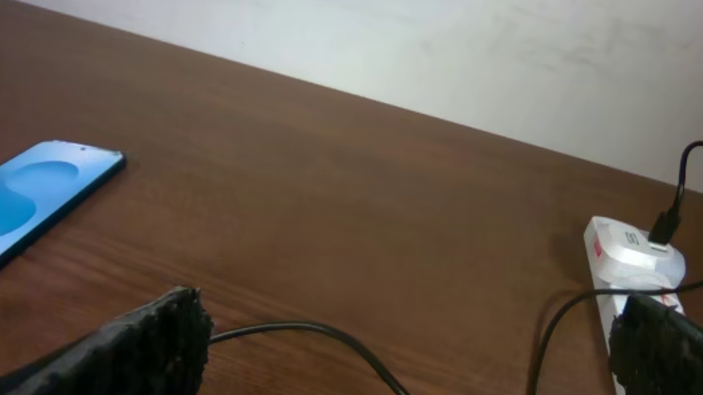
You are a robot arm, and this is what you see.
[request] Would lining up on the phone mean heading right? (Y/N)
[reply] N
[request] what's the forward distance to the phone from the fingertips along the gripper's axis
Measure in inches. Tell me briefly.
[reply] 8.7 in.
